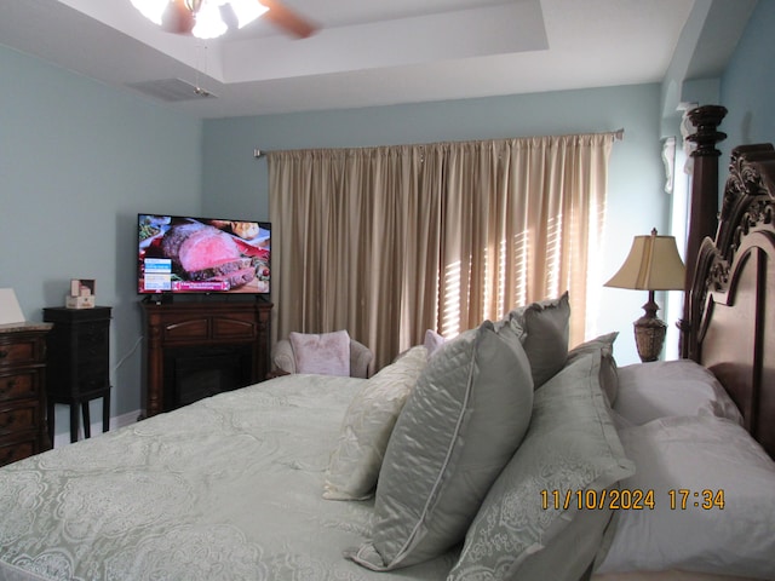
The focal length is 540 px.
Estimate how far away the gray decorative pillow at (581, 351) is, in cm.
172.2
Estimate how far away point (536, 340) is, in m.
1.536
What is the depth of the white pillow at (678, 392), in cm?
155.1
